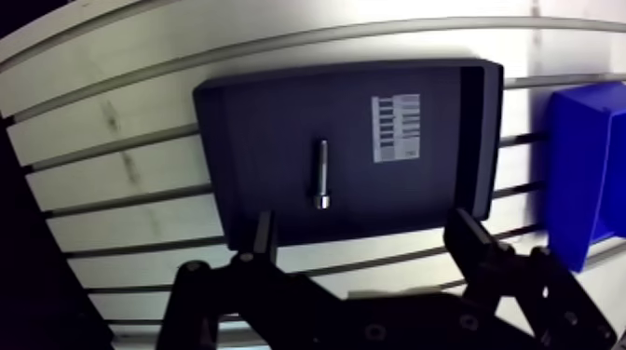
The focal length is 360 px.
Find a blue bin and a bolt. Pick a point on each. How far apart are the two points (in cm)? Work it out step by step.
Blue bin: at (582, 177), depth ~ 22.2 cm
Bolt: at (321, 174), depth ~ 25.6 cm
Offset in the image plane ~ 21.3 cm
Depth offset = 25.6 - 22.2 = 3.4 cm
Distance = sqrt(offset in the image plane**2 + depth offset**2) = sqrt(21.3**2 + 3.4**2) = 21.6 cm
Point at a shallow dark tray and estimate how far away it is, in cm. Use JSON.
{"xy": [252, 121], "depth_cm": 24.9}
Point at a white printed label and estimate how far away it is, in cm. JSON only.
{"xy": [396, 127], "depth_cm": 25.1}
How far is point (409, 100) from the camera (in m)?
0.242
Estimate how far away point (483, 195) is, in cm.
25.2
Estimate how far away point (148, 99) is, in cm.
24.5
